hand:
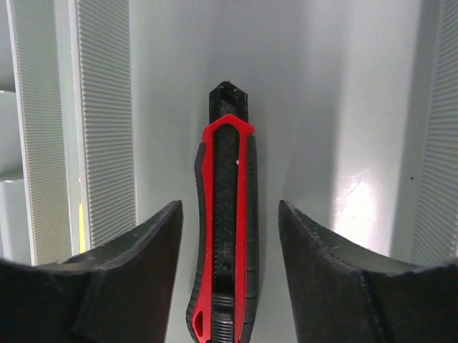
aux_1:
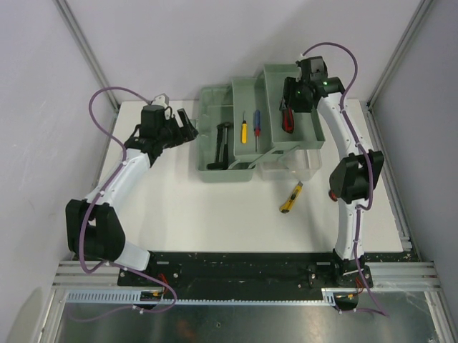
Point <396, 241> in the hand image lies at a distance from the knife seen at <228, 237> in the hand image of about 0.09 metres.
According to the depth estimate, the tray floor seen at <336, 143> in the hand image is 0.14 metres from the camera.
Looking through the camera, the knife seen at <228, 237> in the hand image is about 0.15 metres away.
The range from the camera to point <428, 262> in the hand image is 0.12 metres.
